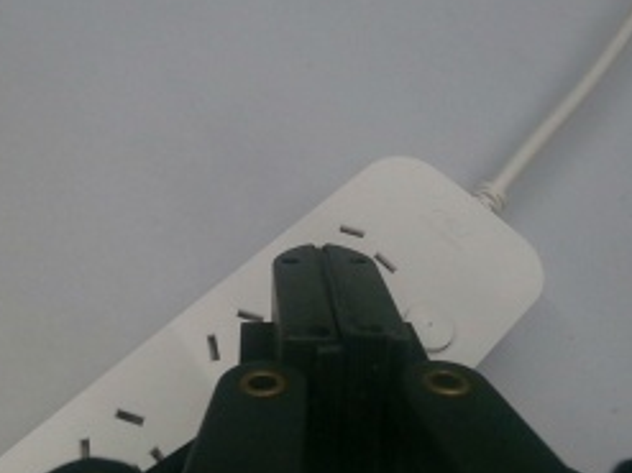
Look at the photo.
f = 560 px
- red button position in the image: can't see any red button
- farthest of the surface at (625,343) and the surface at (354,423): the surface at (625,343)
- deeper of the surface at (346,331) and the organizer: organizer not visible
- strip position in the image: (177,379)
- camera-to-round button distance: 16 cm
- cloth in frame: no
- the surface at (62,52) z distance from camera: 24 cm
